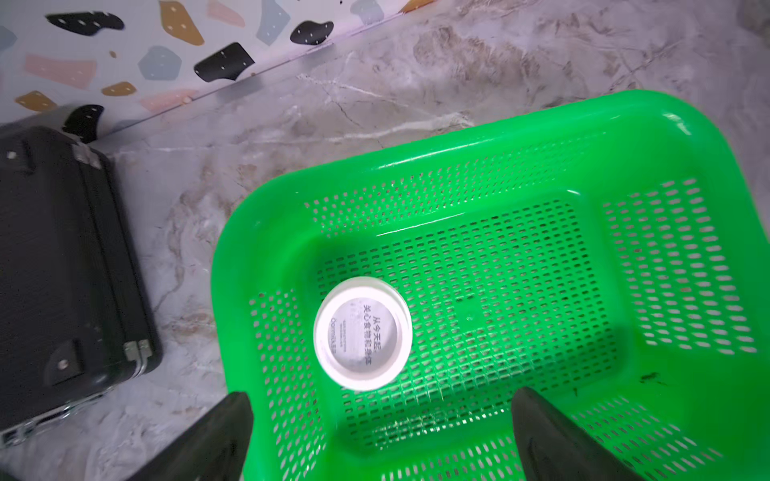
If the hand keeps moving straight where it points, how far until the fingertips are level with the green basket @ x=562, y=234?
approx. 7.3 inches
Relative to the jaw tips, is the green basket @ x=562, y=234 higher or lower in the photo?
higher
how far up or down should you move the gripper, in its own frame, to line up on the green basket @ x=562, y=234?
0.9 inches down
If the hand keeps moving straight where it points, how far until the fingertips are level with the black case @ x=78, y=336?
approx. 3.4 inches
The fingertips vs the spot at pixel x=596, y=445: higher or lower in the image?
higher
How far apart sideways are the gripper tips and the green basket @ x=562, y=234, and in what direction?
7.3 inches to the right
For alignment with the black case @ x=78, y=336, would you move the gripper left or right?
left
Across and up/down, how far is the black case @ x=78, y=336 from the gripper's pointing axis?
8.7 inches to the left, 2.2 inches down
